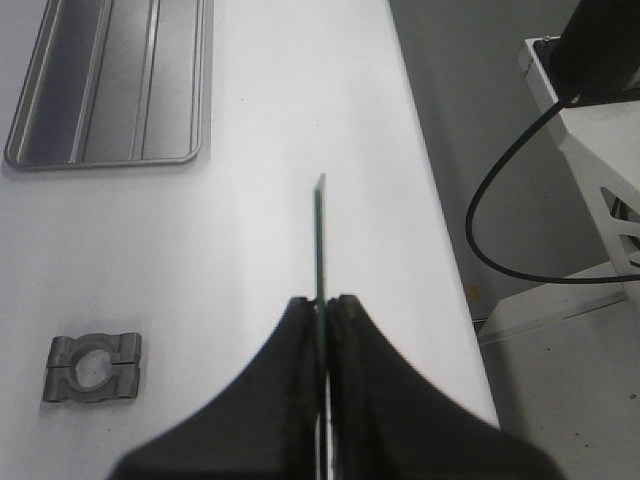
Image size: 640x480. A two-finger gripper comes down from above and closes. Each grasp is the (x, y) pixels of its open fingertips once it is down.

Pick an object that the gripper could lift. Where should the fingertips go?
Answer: [[86, 422], [106, 318]]

